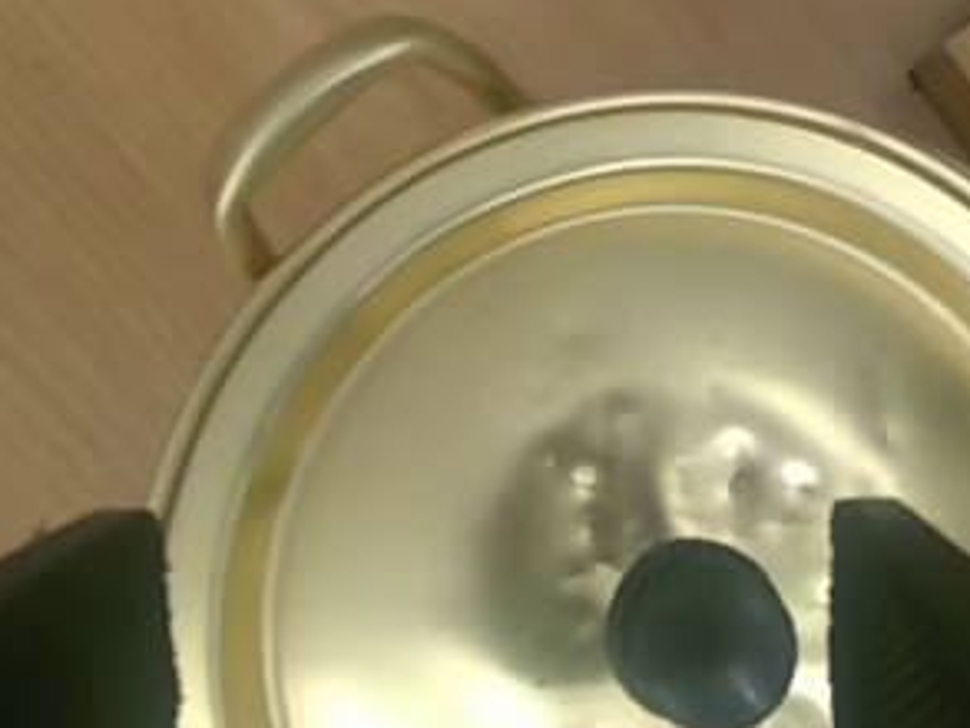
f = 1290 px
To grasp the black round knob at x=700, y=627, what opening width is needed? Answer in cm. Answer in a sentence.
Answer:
The breadth of the black round knob at x=700, y=627 is about 2.7 cm.
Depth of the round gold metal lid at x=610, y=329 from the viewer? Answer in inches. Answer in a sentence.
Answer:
From where the picture was taken, the round gold metal lid at x=610, y=329 is about 8.2 in away.
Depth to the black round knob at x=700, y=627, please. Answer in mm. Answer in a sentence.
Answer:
The depth of the black round knob at x=700, y=627 is 177 mm.
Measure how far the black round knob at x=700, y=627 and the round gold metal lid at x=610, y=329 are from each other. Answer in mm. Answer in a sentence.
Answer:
The vector from the black round knob at x=700, y=627 to the round gold metal lid at x=610, y=329 has a length of 51 mm.
